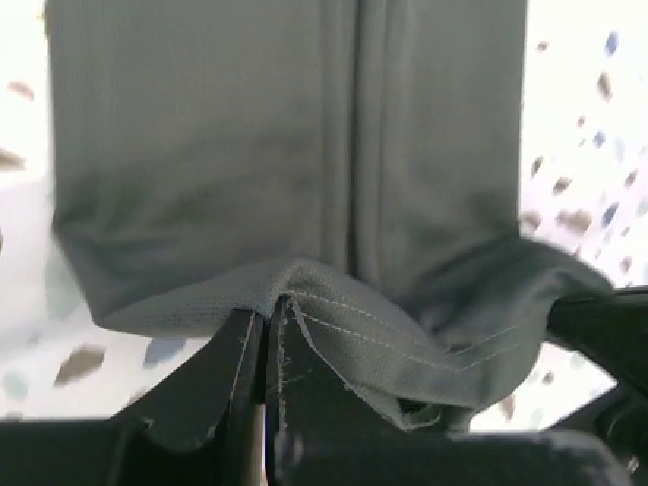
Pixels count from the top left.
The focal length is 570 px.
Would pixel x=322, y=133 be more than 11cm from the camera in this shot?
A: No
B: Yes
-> B
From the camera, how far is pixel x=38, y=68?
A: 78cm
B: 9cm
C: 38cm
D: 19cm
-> D
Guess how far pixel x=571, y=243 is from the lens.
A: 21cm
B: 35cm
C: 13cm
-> B
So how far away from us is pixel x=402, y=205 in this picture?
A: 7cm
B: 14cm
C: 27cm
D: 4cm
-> C
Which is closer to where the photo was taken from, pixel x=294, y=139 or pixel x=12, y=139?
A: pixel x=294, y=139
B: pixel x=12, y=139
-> B
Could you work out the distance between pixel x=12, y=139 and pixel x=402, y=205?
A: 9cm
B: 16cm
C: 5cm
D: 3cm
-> B
